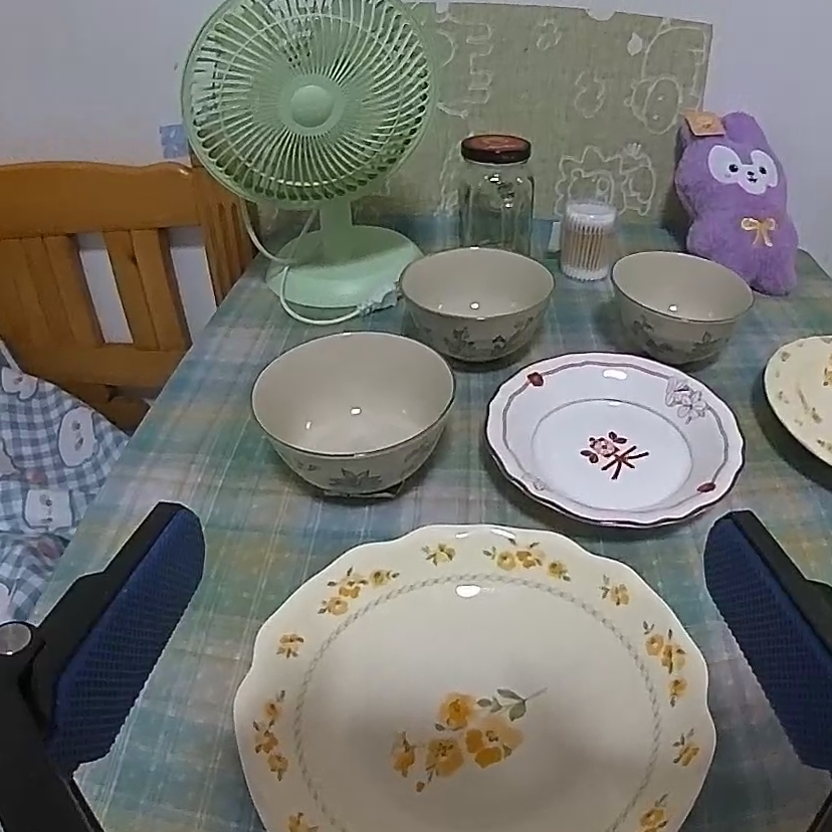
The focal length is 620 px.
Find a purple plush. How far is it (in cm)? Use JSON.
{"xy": [741, 204], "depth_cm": 60.6}
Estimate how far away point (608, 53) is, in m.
0.647
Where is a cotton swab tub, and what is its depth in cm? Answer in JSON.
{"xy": [590, 239], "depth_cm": 62.3}
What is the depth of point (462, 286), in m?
0.538
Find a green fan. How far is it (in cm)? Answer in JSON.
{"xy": [312, 134], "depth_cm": 46.8}
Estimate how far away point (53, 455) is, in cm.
73.5
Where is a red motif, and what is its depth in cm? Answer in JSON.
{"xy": [613, 440], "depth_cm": 42.2}
